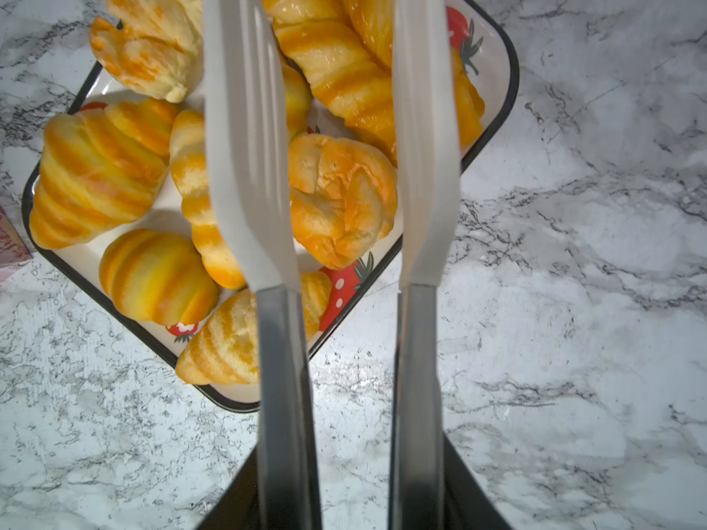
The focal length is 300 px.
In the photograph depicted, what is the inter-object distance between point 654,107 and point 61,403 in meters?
0.567

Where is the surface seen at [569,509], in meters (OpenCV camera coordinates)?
(0.195, 0.205, 0.272)

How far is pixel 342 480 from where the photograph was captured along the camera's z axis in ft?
0.932

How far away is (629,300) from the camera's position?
240mm

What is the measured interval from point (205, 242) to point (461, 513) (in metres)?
0.218

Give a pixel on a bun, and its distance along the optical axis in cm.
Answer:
[340,197], 20.4 cm

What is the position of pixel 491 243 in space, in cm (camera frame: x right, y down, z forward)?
(11.3, -1.7, 24.1)

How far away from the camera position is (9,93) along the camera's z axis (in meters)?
0.253

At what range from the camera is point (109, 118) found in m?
0.209

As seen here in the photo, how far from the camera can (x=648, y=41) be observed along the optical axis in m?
0.211

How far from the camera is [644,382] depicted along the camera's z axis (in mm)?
249

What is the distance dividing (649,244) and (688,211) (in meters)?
0.036

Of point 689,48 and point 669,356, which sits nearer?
point 689,48

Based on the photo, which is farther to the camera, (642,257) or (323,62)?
(642,257)

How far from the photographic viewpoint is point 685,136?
21.9cm

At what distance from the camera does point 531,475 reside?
0.269 meters

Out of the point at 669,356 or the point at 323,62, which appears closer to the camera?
the point at 323,62

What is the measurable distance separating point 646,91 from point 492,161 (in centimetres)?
12.0
